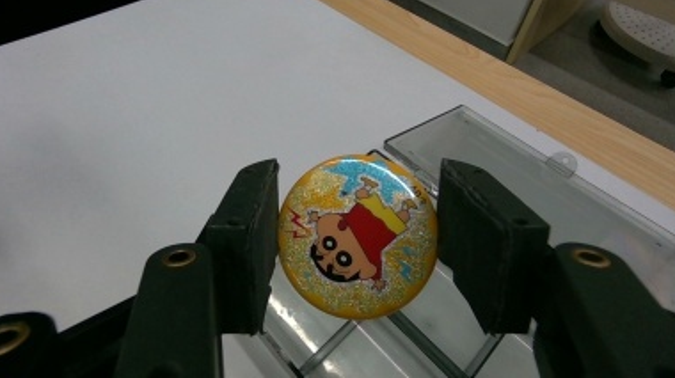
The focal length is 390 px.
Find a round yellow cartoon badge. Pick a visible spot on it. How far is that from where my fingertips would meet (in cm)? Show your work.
Where the fingertips would meet: pixel (354, 187), depth ≈ 11.2 cm
Round yellow cartoon badge: pixel (357, 224), depth ≈ 8.6 cm
Ahead = object depth - fingertip depth = 8.6 - 11.2 = -2.6 cm
Right of the fingertips ≈ -0.1 cm
Down from the fingertips ≈ 0.7 cm
Distance = sqrt(ahead^2 + right^2 + down^2) = sqrt((-2.6)^2 + (-0.1)^2 + 0.7^2) = 2.7 cm
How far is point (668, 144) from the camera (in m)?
1.197
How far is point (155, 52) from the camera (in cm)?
37.6
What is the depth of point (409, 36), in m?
0.448
